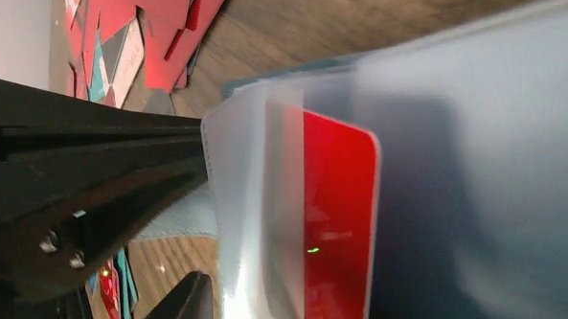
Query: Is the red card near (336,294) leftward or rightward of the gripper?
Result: Right.
